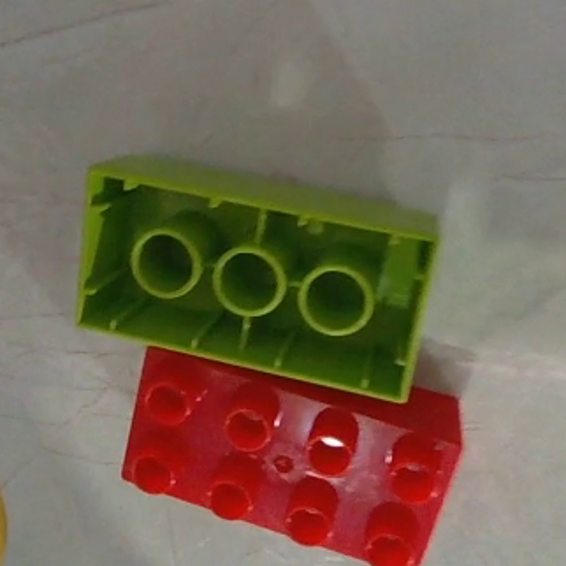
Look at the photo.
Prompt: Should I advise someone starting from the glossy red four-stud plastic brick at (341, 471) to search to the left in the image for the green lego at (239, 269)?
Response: Yes

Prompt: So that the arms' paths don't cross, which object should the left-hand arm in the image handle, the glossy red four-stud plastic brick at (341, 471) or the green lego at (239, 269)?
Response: The green lego

